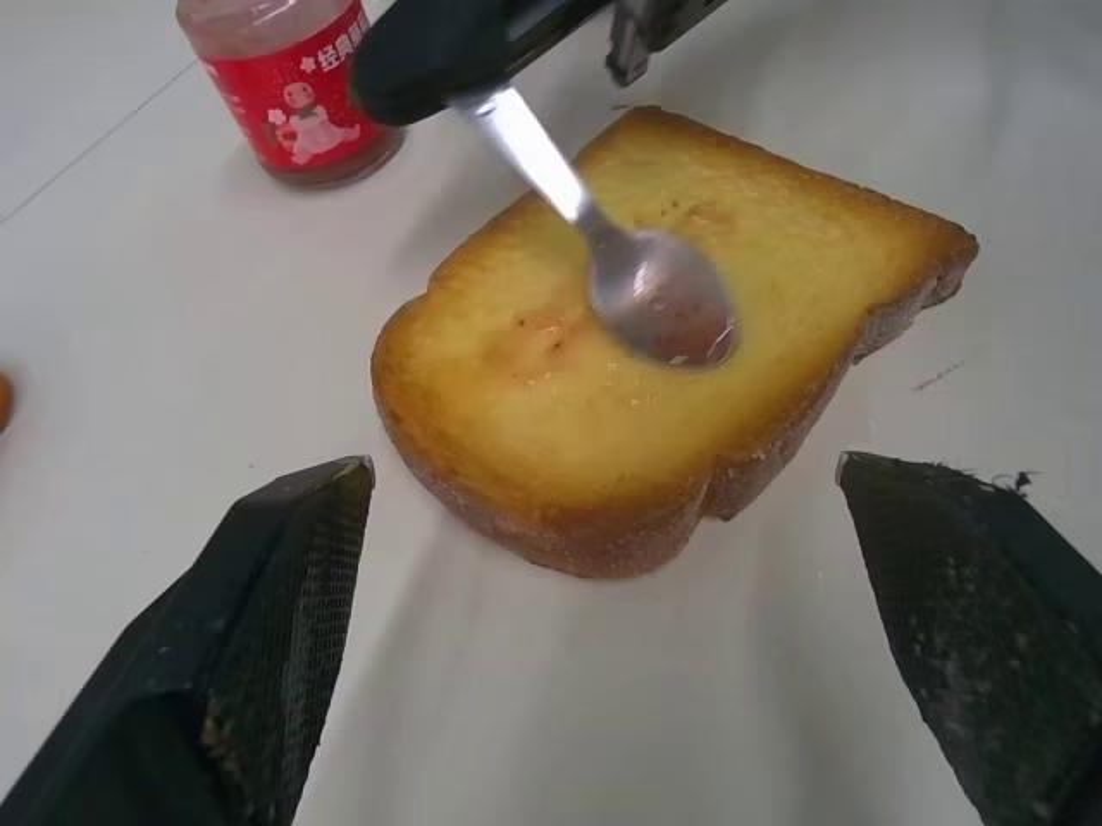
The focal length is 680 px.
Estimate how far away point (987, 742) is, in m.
0.067
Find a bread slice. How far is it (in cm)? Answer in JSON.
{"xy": [629, 427], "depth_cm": 14.4}
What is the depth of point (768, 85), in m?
0.238
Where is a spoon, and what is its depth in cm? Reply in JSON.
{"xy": [662, 303], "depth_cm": 15.4}
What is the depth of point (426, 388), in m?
0.160
